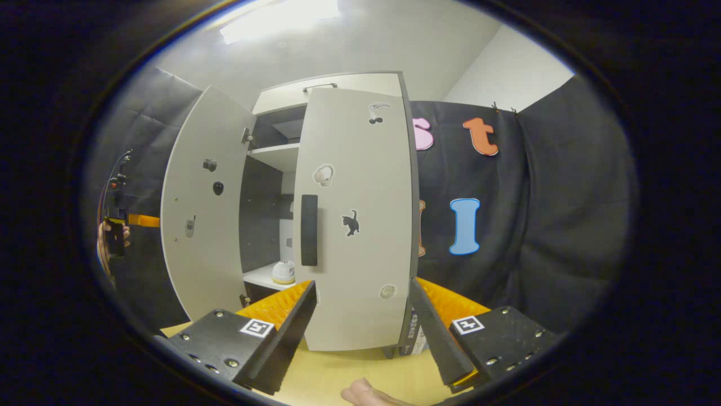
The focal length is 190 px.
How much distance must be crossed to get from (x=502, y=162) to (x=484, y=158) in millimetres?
132

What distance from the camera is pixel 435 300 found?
105mm

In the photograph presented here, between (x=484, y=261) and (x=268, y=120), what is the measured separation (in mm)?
1256

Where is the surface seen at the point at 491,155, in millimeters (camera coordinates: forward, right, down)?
(773, 725, -324)

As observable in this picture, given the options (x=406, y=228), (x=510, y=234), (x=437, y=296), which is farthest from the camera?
(x=510, y=234)

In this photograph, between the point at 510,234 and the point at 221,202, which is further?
the point at 510,234

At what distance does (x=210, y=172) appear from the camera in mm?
332

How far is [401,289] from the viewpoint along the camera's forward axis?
35.8 centimetres

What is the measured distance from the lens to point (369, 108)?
39.6 centimetres

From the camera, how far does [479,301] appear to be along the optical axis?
2.479 feet

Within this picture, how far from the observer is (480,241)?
778 millimetres

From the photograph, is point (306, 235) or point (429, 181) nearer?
point (306, 235)

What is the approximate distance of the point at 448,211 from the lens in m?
0.824

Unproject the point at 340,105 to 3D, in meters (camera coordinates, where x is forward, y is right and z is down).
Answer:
(0.390, -0.054, -0.297)

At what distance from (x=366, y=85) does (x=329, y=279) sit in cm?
62.1

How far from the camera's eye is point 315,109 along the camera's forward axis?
382 millimetres

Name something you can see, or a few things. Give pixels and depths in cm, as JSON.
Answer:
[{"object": "white shoe", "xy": [283, 272], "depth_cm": 44.9}, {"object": "black handle", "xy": [308, 229], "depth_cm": 32.6}, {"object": "pale grey shoe cabinet", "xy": [338, 90], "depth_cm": 39.3}]

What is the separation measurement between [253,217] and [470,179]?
3.268 ft
